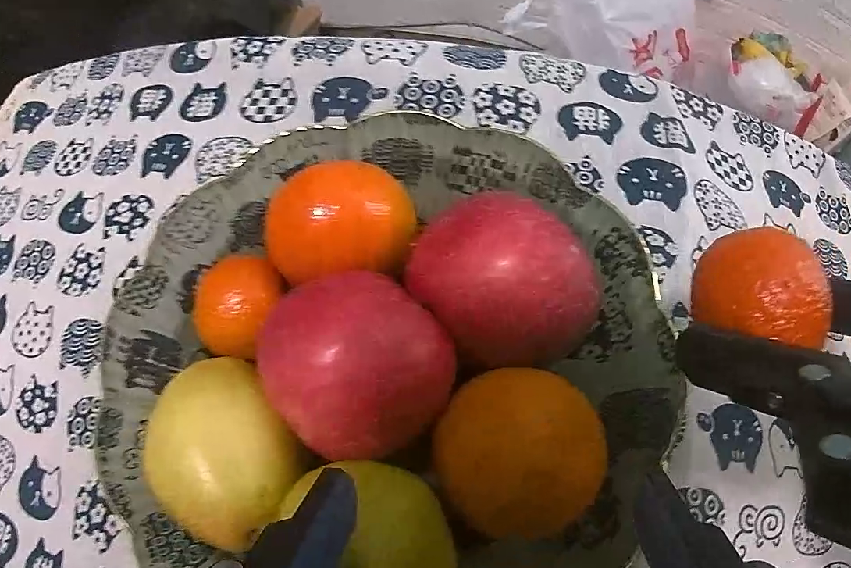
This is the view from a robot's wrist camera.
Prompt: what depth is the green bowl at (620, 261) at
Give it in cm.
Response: about 19.1 cm

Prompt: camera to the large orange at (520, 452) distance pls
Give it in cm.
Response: about 14.9 cm

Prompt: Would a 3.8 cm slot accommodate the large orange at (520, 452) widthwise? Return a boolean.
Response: false

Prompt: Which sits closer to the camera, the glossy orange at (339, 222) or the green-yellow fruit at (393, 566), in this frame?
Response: the green-yellow fruit

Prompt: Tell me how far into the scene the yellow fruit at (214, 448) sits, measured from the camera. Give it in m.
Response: about 0.141 m

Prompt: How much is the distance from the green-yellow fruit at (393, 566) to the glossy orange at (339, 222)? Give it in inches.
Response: about 5.0 in

